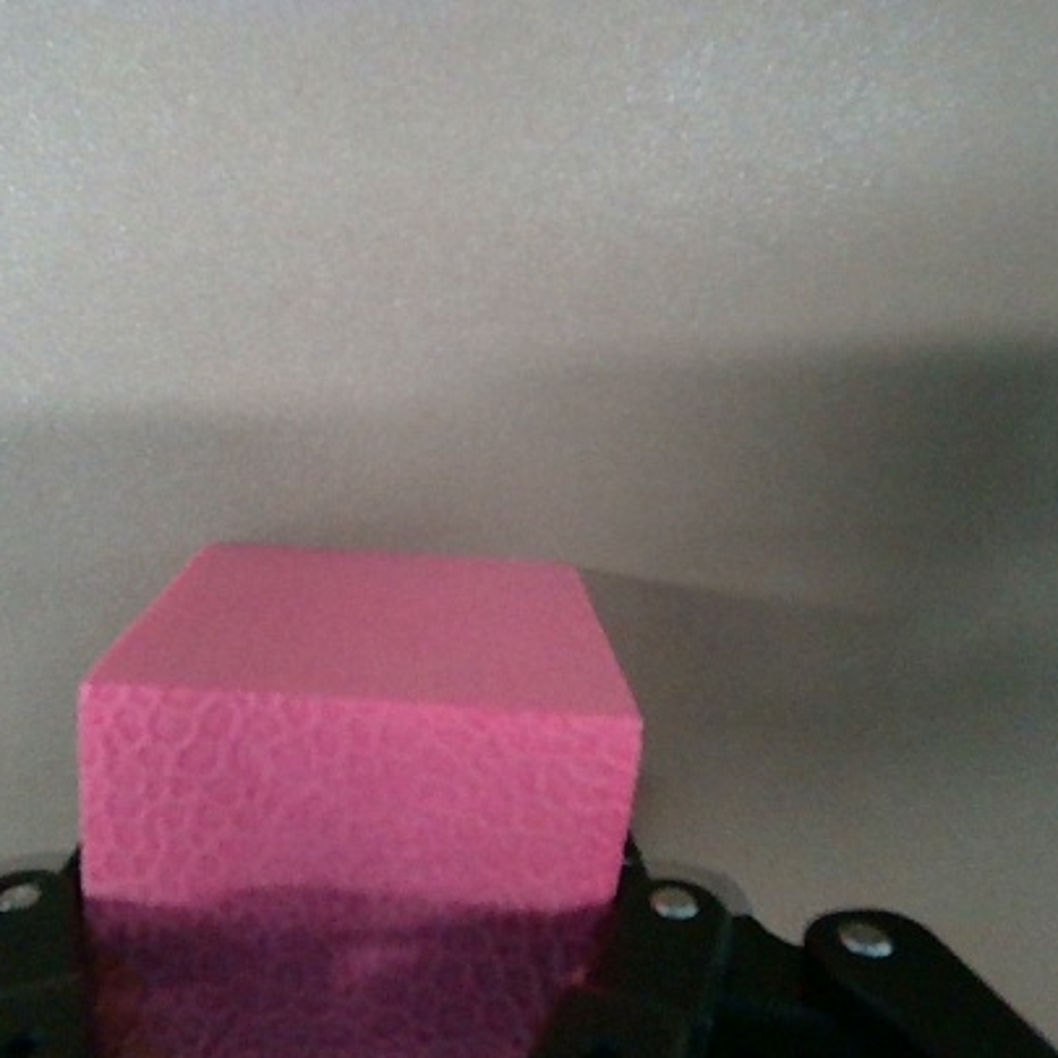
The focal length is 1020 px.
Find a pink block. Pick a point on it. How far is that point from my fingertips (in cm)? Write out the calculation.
Where the fingertips would meet: pixel (373, 835), depth ≈ 16.4 cm
Pink block: pixel (361, 761), depth ≈ 10.9 cm
Forward = object depth - fingertip depth = 10.9 - 16.4 = -5.5 cm
Right of the fingertips ≈ 0.2 cm
Down from the fingertips ≈ -2.9 cm
Distance = √(forward² + right² + down²) = √((-5.5)² + 0.2² + (-2.9)²) = 6.2 cm
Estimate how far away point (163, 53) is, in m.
0.151
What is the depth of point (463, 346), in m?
0.156
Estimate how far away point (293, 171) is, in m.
0.153
